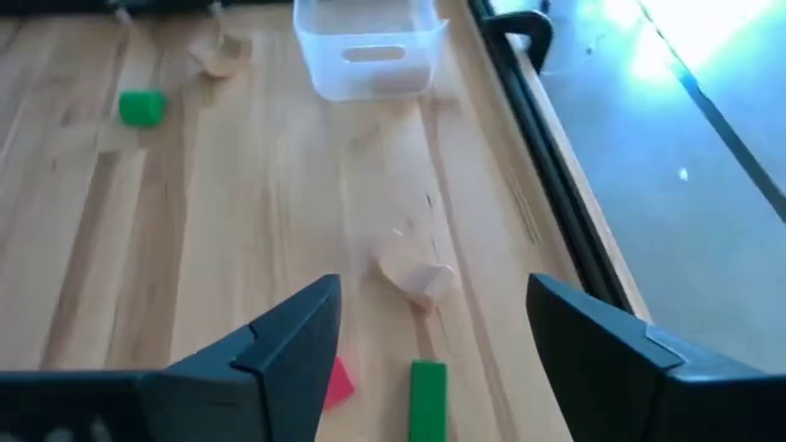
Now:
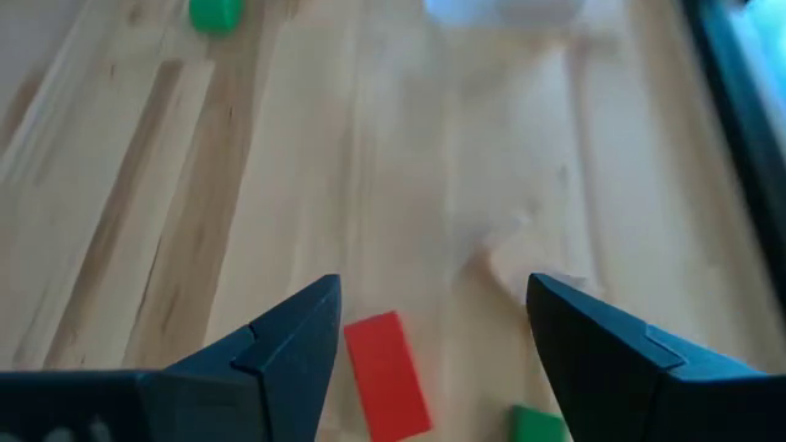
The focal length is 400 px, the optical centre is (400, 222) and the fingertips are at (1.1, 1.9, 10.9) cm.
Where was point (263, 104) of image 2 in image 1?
[193, 179]
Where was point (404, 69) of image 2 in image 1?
[303, 137]
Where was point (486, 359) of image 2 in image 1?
[389, 334]
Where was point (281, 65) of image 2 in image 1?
[204, 146]
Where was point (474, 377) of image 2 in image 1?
[381, 349]
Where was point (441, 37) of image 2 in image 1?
[329, 109]
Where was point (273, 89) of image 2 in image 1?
[199, 165]
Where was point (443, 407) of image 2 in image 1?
[361, 374]
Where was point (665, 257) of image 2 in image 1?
[503, 245]
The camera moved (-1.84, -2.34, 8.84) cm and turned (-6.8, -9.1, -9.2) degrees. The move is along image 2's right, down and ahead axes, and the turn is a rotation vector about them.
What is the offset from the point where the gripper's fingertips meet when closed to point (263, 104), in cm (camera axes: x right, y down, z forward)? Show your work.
In image 1: (193, 179)
Lens distortion: small, but the point shifts too little to triangulate reliably
Estimated depth: about 29.2 cm
Right of the camera = (x - centre x) * depth / focal length = (263 - 400) * 29.2 / 400 = -10.0 cm
Down from the camera = (y - centre y) * depth / focal length = (104 - 222) * 29.2 / 400 = -8.6 cm
Offset = (right, down, depth) - fingertips = (-10.0, -8.6, 29.2) - (1.1, 1.9, 10.9) = (-11.1, -10.5, 18.3) cm
Between the fingers? no
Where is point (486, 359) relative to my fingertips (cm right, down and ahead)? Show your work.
In image 1: (389, 334)
Lens distortion: small
Corrected for the turn = (389, 334) rotated by (6.8, 9.1, 9.2) degrees = (438, 287)
Shift in y = 287 - 359 = -72 px
Pixels from centre = 287 - 222 = 65 px
Depth = (focal length * move down - pixels from centre * move ahead) / shift = (400 * (-2.34) - 65 * 8.84) / (-72) = (-936 - 574.6) / (-72) = -1510.6 / (-72) = 21.0 cm
Right of the camera = (x - centre x) * depth / focal length = (486 - 400) * 21.0 / 400 = 4.5 cm
Down from the camera = (y - centre y) * depth / focal length = (359 - 222) * 21.0 / 400 = 7.2 cm
Offset = (right, down, depth) - fingertips = (4.5, 7.2, 21.0) - (1.1, 1.9, 10.9) = (3.4, 5.3, 10.1) cm
Between the fingers? no
